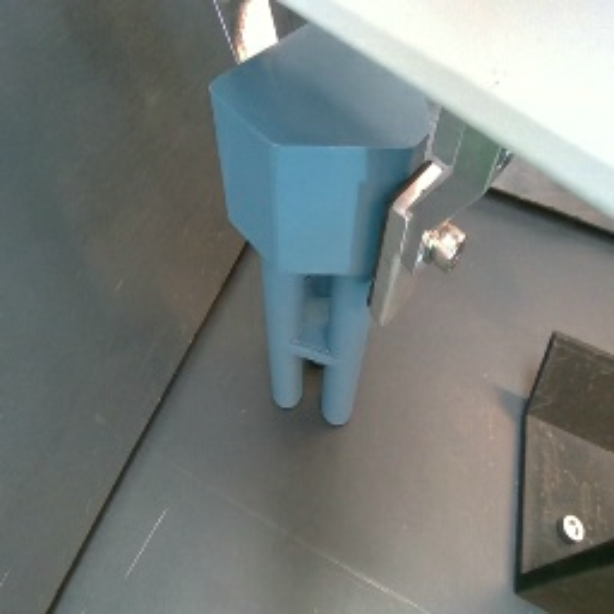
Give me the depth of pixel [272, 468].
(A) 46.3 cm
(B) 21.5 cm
(B) 21.5 cm
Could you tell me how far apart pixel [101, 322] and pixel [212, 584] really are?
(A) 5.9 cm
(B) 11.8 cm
(B) 11.8 cm
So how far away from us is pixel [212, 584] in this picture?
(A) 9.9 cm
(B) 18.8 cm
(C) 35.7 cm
(B) 18.8 cm
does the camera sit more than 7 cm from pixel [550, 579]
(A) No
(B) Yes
(B) Yes
